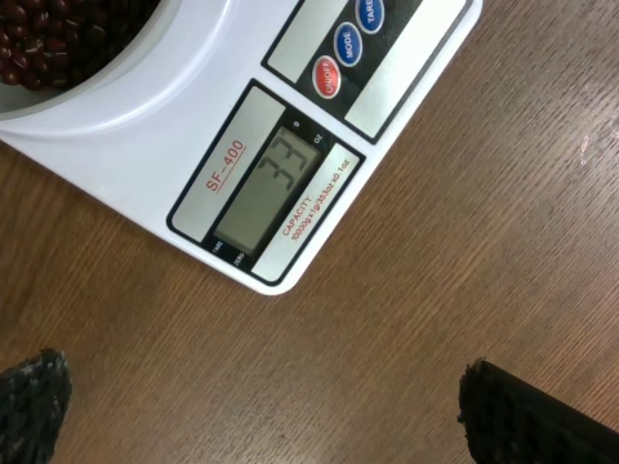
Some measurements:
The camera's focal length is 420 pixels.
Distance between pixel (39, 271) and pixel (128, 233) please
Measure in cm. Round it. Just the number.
5
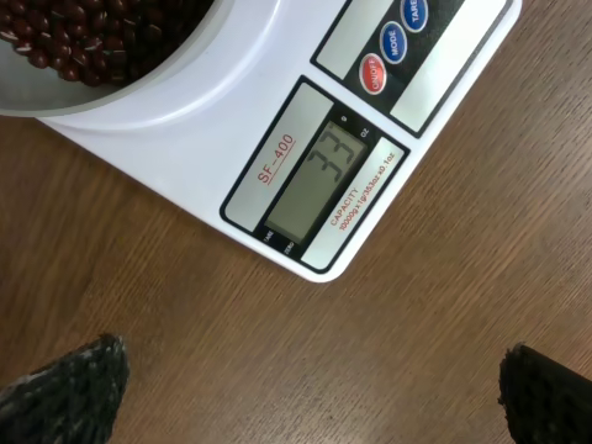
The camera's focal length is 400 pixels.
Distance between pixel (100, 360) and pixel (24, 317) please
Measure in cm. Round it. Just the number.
16
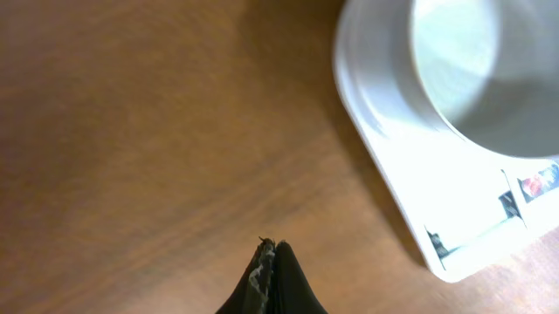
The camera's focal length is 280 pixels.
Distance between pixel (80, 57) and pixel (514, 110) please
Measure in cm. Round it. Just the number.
30
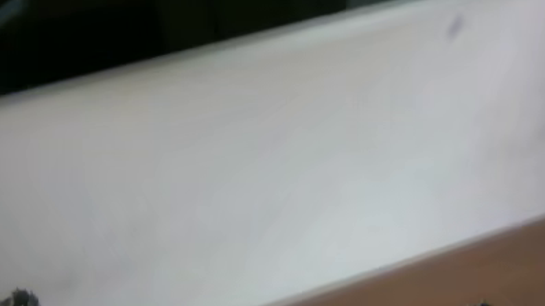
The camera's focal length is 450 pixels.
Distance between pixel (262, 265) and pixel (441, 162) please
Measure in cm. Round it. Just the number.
31
